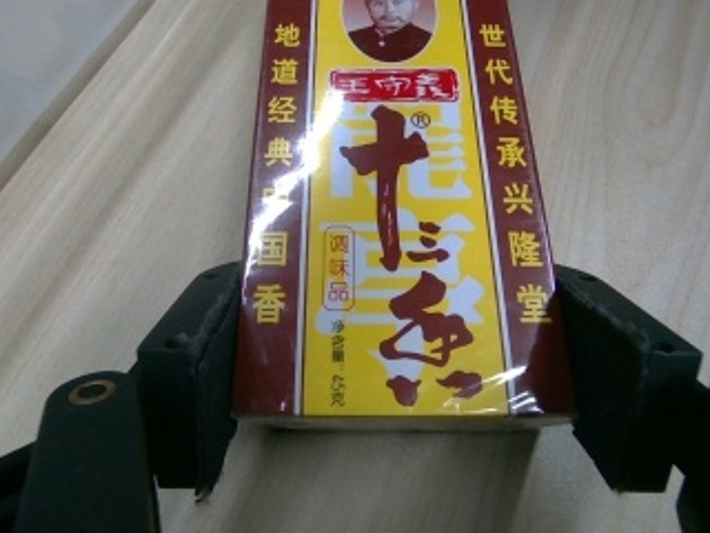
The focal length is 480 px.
Compute the norm of the vector from the box at column 396, row 212 to pixel column 254, row 245.
Answer:
about 2.5 cm
Please tell me the depth of the box at column 396, row 212 as seen from the camera.
Answer:
about 8.3 cm
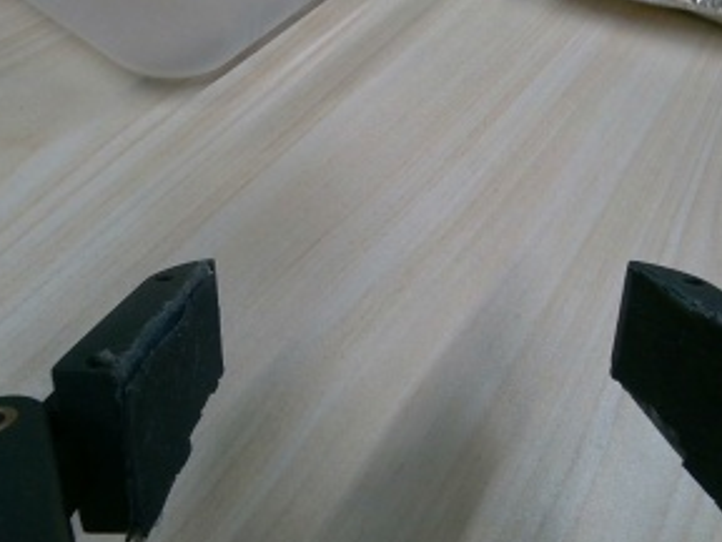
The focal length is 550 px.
Compute the norm of the vector from pixel column 382, row 422 to pixel column 482, row 237.
Answer:
about 5.9 cm
Please tell me the depth of pixel column 482, row 237 as seen from the camera.
Answer:
about 15.0 cm
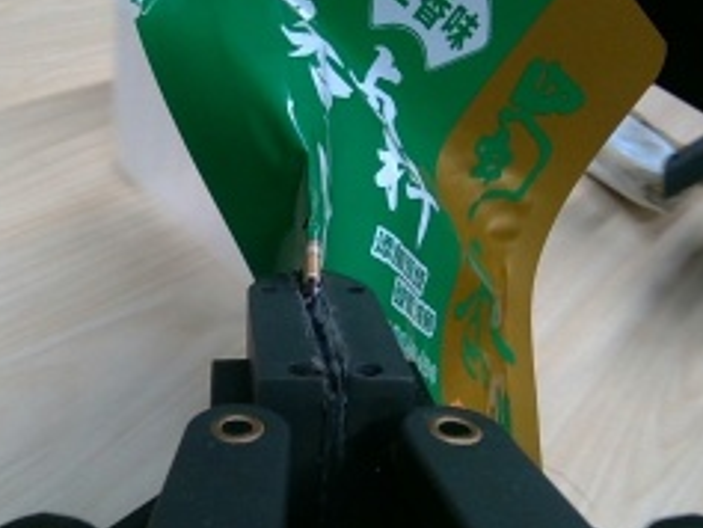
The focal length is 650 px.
Compute the norm of the vector from pixel column 467, row 496 to pixel column 366, row 470.
Answer:
about 2.2 cm
Please tell me the depth of pixel column 490, row 51 as seen from the camera.
Answer:
about 17.2 cm
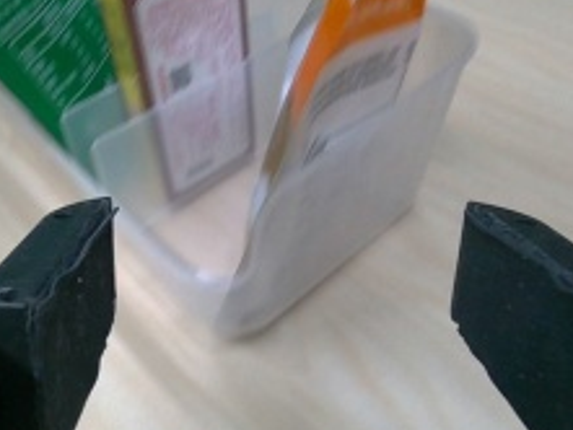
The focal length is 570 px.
Compute the norm of the vector from pixel column 553, row 418 to pixel column 447, row 382.
Answer:
about 15.5 cm
Please tell me the depth of pixel column 19, row 34 as seen from the camera.
Answer:
about 23.0 cm
